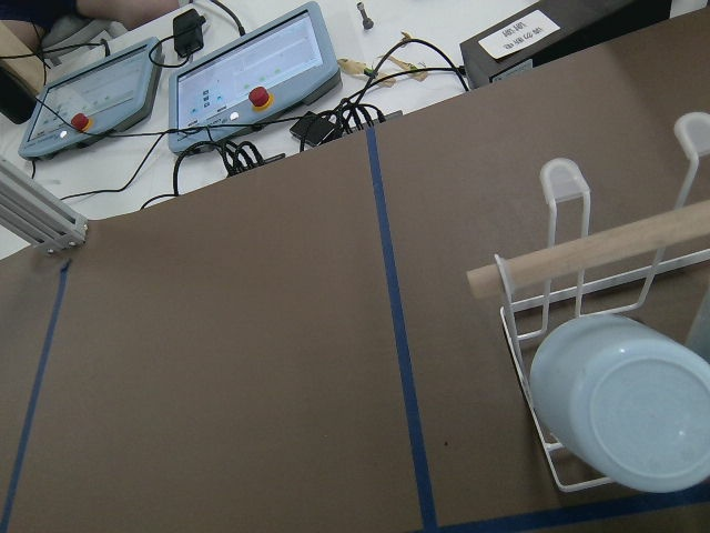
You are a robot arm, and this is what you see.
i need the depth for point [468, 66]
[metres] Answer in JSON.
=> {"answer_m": 0.637}
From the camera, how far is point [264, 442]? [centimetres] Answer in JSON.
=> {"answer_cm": 41.8}
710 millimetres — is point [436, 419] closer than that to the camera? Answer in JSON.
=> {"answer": true}
